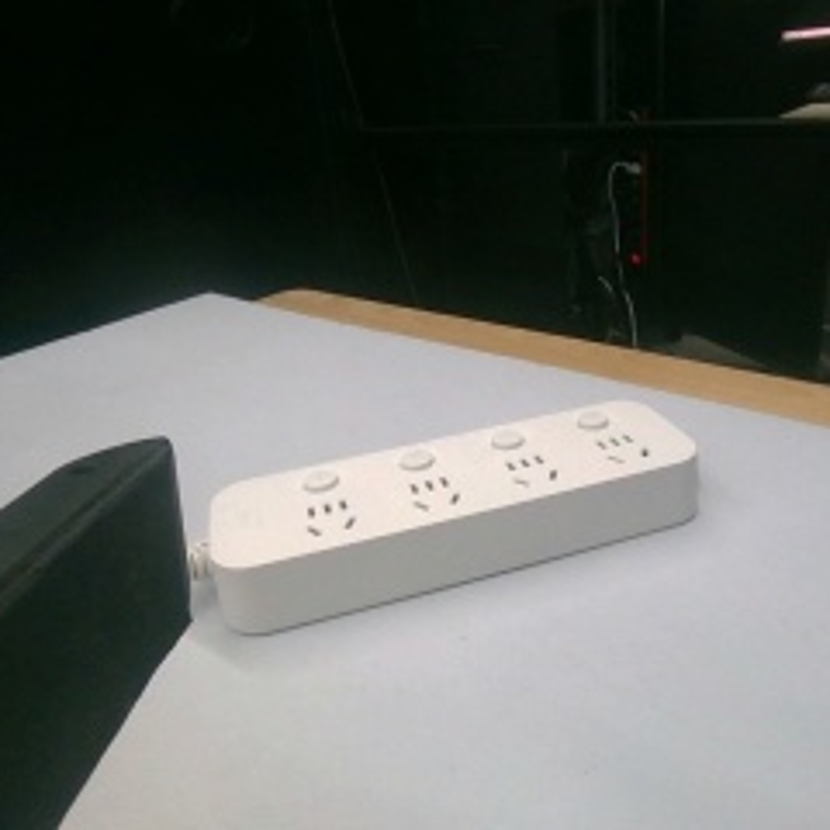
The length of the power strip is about two hundred millimetres.
